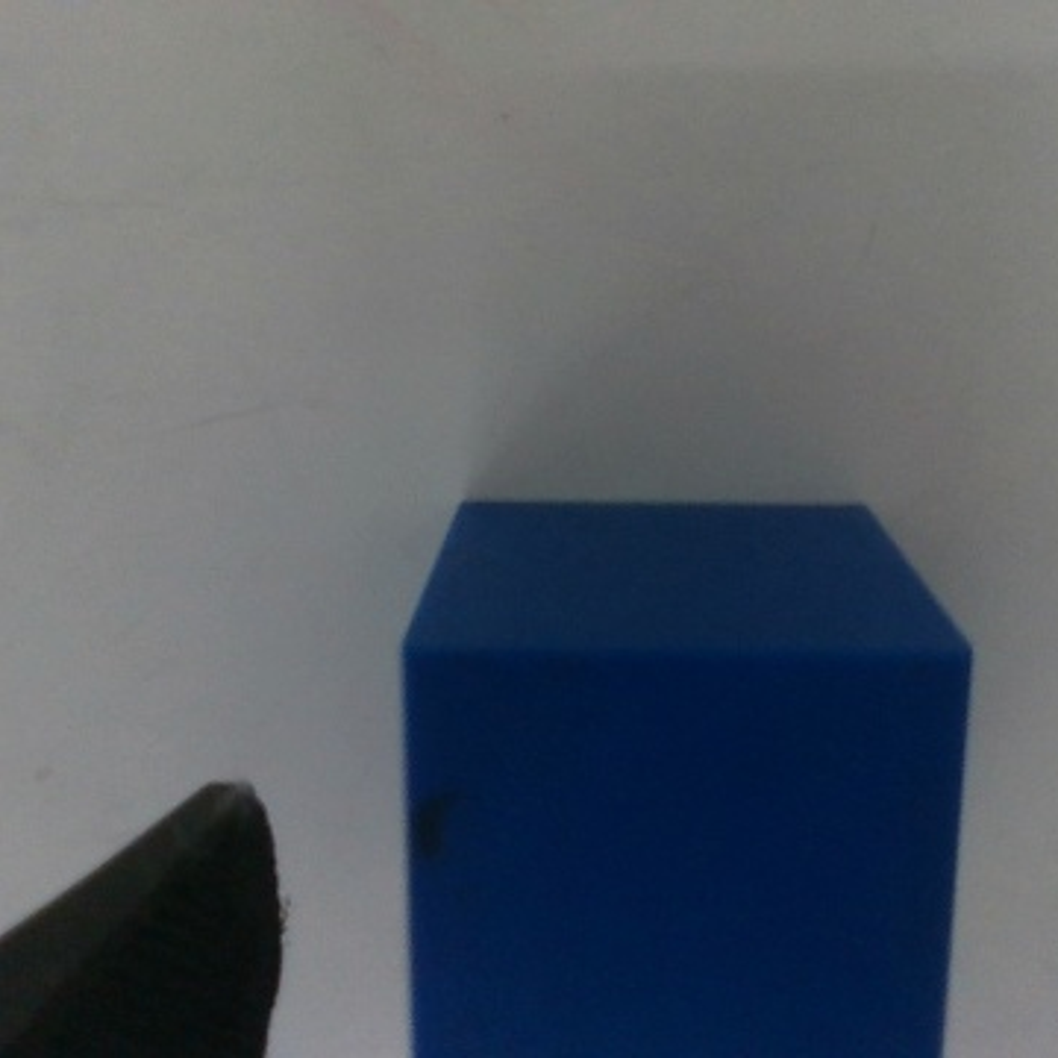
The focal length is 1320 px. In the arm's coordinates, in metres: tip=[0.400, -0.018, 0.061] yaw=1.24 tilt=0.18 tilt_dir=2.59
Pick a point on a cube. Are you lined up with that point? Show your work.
Cube: at (680, 771)
Going straight down, the gripper lands at: (670, 892)
Gap right in the image ≈ 0.001 m
Gap up in the image ≈ 0.012 m
Image right, in the arm's axes = (cos(yaw), sin(yaw)) = (cos(1.24), sin(1.24)) = (0.325, 0.946)
Image up, in the arm's axes = (-sin(yaw), cos(yaw)) = (-0.946, 0.325)
Move = gap right × image right + gap up × image up = 0.001 × (0.325, 0.946) + 0.012 × (-0.946, 0.325) = (-0.011, 0.005) m
New position = tip + move = (0.400, -0.018) + (-0.011, 0.005) = (0.389, -0.013) m
Distance to move = √((-0.011)² + 0.005²) = 0.012 m
Lined up (within 0.02 m)? 0.012 < 0.02, so yes
